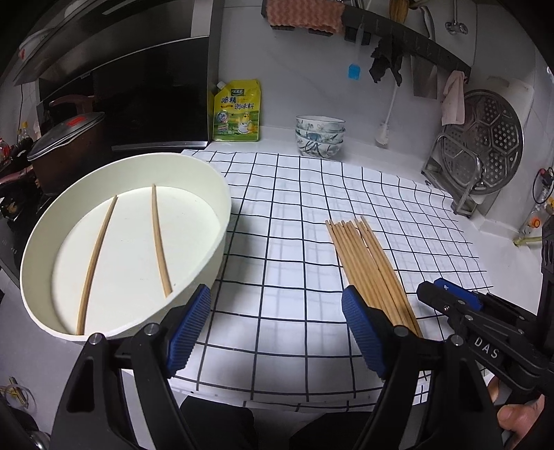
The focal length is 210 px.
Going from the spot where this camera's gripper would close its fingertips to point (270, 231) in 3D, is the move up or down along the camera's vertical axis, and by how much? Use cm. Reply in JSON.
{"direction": "up", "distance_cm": 3.6}

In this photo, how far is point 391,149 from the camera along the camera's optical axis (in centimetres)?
54.4

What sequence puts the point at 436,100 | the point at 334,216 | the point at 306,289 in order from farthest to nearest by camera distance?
1. the point at 436,100
2. the point at 334,216
3. the point at 306,289

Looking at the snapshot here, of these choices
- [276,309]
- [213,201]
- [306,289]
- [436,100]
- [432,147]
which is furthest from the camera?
[432,147]

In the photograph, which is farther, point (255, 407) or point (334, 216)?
point (334, 216)

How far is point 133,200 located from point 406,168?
71.8 cm

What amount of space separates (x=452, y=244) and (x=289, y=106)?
51.5 cm

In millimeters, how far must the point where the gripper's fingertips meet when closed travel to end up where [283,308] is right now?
94

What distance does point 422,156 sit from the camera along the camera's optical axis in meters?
0.540

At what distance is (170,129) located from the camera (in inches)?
18.60

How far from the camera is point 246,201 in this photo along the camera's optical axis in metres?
0.337

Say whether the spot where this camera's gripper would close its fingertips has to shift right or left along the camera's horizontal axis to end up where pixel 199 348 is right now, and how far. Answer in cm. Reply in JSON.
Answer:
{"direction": "left", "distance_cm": 7.2}

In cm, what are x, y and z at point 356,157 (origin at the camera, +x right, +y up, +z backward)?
(22.6, 21.4, -54.9)

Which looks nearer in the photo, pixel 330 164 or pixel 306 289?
pixel 306 289

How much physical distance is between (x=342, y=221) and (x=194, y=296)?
0.271 meters

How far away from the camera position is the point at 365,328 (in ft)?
0.267

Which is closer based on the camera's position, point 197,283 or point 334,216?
point 197,283

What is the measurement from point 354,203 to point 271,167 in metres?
0.177

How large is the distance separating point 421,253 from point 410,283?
0.080 m

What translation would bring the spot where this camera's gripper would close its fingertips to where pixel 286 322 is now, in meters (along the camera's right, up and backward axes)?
(0.010, -0.056, -0.070)

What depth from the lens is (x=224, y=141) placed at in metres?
0.526

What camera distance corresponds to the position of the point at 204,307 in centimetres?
10.2

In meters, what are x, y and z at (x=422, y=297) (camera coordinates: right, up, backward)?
(0.127, -0.057, -0.147)

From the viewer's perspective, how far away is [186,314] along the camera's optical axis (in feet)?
0.273

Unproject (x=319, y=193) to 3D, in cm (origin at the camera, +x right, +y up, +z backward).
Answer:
(7.8, 7.0, -37.6)

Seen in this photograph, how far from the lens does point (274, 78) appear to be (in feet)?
1.466

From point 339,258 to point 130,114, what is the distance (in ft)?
2.103
